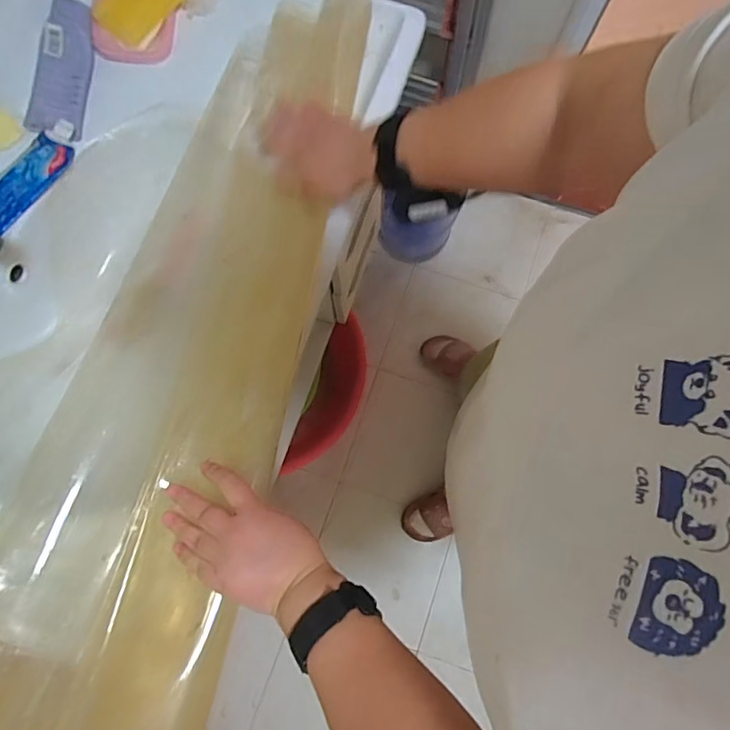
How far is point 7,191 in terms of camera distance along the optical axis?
589 millimetres

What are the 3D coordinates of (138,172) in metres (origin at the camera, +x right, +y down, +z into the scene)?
(-0.290, -0.246, 0.659)

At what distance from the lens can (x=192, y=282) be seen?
26.56 inches

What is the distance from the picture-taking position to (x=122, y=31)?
628 millimetres

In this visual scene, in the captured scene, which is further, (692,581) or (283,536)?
(283,536)

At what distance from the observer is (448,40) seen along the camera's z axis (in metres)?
0.97

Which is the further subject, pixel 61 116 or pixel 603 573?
pixel 61 116

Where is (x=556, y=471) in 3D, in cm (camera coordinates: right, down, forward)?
(8.5, 4.8, 22.4)

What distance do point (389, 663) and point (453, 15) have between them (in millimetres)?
1041

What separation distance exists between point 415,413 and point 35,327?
35.81 inches

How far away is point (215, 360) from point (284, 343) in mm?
155

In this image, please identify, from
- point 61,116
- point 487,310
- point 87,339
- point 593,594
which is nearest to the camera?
point 593,594

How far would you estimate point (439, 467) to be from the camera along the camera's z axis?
4.431 ft

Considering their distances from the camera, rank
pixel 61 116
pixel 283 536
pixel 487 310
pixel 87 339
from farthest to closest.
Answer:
pixel 487 310
pixel 87 339
pixel 61 116
pixel 283 536

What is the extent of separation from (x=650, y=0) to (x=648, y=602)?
7.648ft

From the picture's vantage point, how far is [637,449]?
0.643 ft

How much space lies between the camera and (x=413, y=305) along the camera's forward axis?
1.36 m

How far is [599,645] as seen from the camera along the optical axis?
0.602ft

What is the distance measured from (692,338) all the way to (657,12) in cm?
226.4

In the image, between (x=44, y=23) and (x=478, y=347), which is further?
(x=478, y=347)

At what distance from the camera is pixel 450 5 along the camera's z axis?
0.92m

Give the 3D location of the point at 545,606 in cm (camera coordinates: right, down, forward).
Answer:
(7.4, 9.9, 20.6)

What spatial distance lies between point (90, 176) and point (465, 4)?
28.61 inches
